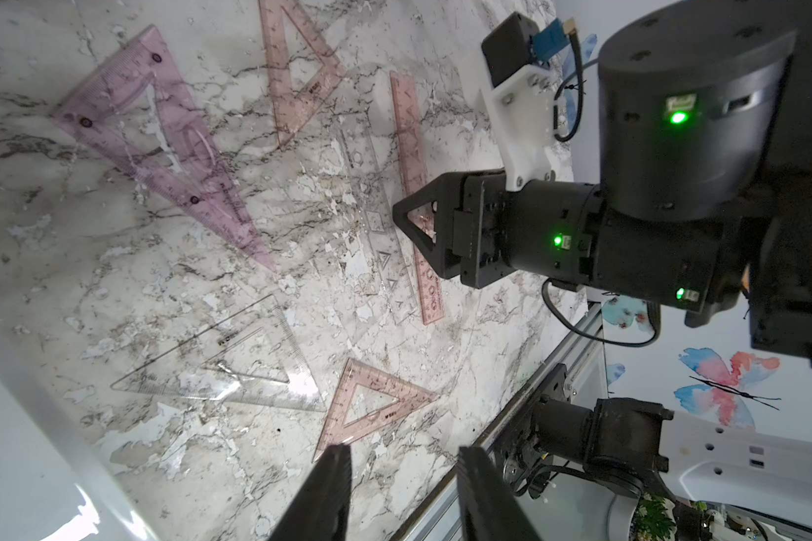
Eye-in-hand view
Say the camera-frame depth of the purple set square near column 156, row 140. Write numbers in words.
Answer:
One hundred seventy-one millimetres.
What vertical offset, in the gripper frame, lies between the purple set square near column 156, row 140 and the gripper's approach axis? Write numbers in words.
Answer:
Up by sixty-eight millimetres.
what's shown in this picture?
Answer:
a black robot arm reaches over a worn marble-patterned surface with clear, pink and purple plastic set squares and rulers scattered on it.
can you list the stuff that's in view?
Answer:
there are set squares, rulers, robot arms, black gripper fingers, cables, a white object at the lower left and butterfly pictures on a white backdrop.
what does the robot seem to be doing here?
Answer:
picking up or sorting drawing tools
